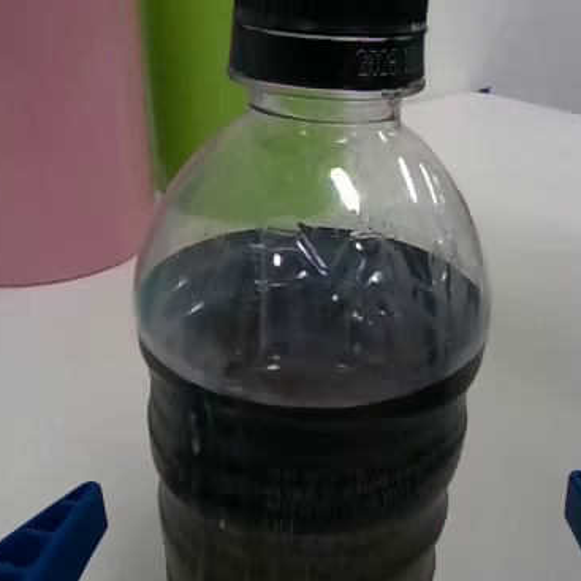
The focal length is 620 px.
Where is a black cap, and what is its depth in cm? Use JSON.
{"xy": [363, 5], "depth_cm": 8.5}
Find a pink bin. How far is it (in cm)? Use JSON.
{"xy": [57, 146], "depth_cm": 32.0}
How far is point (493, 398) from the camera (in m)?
0.29
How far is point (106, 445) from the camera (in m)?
0.25
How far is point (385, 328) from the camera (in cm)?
9.9
